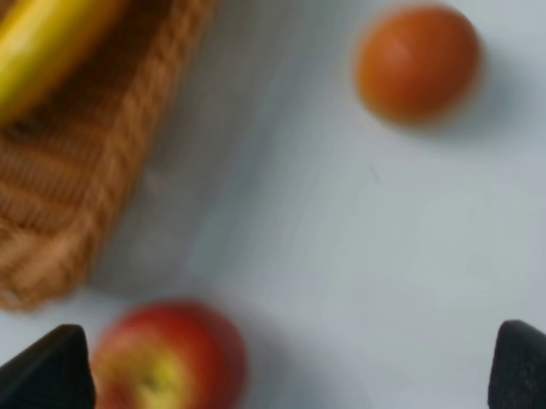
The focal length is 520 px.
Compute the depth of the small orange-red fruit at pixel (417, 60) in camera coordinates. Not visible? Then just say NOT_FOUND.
266mm
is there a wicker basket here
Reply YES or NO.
YES
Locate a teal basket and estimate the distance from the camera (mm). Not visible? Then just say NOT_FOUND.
NOT_FOUND
